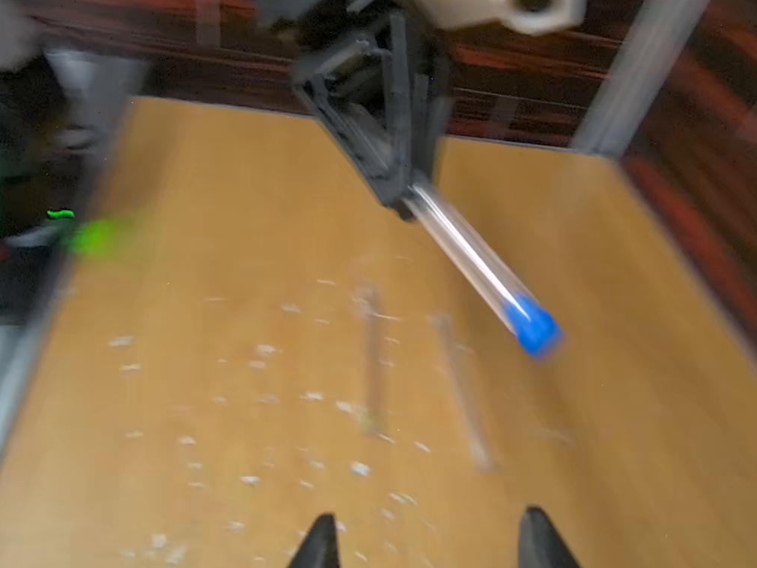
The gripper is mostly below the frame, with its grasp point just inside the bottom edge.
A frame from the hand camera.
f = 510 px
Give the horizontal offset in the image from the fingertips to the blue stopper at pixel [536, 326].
Right: 0.042 meters
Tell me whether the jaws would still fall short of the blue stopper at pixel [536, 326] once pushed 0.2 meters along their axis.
No
